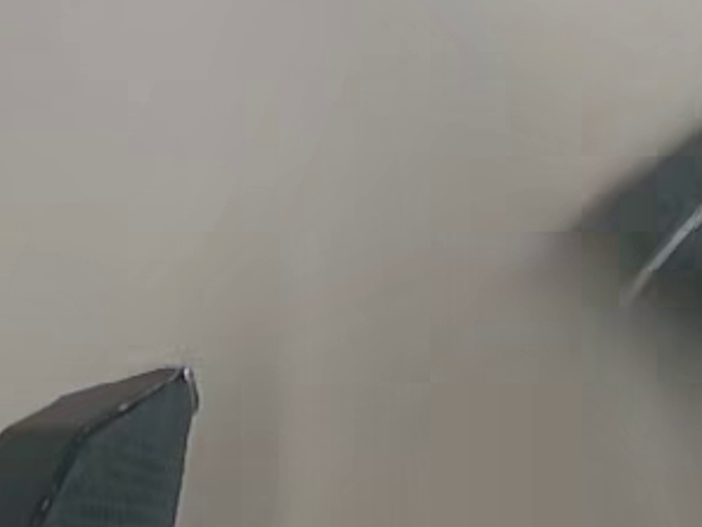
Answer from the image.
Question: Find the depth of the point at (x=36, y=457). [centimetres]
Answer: 7.2 cm.

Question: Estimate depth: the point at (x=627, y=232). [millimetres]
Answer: 218 mm.

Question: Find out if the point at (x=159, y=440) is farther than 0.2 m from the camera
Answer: No.

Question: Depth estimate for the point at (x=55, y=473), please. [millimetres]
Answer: 69 mm.

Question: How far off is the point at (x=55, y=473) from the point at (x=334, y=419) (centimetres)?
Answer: 9.8 cm.

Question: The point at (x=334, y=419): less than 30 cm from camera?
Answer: Yes.

